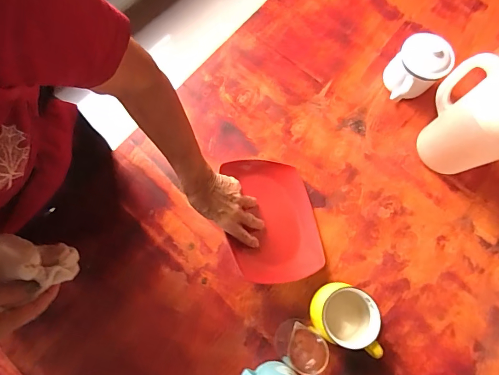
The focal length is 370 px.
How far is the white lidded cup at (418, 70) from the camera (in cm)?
71.8
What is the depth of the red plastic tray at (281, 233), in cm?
62.8
